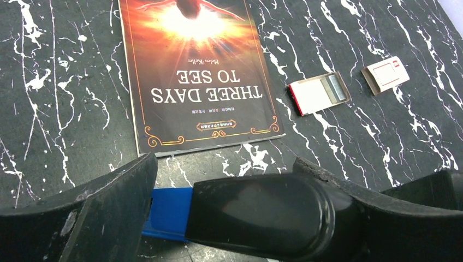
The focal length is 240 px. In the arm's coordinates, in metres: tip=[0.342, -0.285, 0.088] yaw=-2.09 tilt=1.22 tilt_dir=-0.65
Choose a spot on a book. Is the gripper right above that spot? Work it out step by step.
Book: at (205, 106)
Going straight down, the gripper lands at: (198, 176)
Error right in the picture ≈ 0.000 m
Error up in the picture ≈ 0.064 m
Picture right, in the arm's axes = (cos(yaw), sin(yaw)) = (cos(-2.09), sin(-2.09)) = (-0.496, -0.868)
Picture up, in the arm's axes = (-sin(yaw), cos(yaw)) = (0.868, -0.496)
Move = error right × picture right + error up × picture up = 0.000 × (-0.496, -0.868) + 0.064 × (0.868, -0.496) = (0.056, -0.032) m
New position = tip + move = (0.342, -0.285) + (0.056, -0.032) = (0.398, -0.317) m
Distance to move = √(0.056² + (-0.032)²) = 0.064 m
Lined up (within 0.02 m)? 0.064 ≥ 0.02, so no
